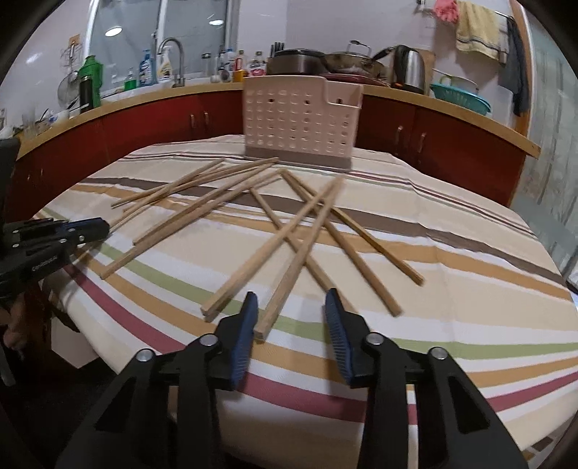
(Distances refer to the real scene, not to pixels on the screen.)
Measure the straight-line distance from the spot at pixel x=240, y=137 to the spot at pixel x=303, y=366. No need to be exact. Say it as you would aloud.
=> six hundred twenty-seven millimetres
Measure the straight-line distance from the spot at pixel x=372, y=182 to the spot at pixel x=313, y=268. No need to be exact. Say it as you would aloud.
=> two hundred three millimetres
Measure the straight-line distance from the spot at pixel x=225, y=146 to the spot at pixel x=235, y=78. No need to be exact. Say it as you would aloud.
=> one thousand sixty-five millimetres
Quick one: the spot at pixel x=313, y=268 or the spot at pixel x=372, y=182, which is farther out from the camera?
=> the spot at pixel x=372, y=182
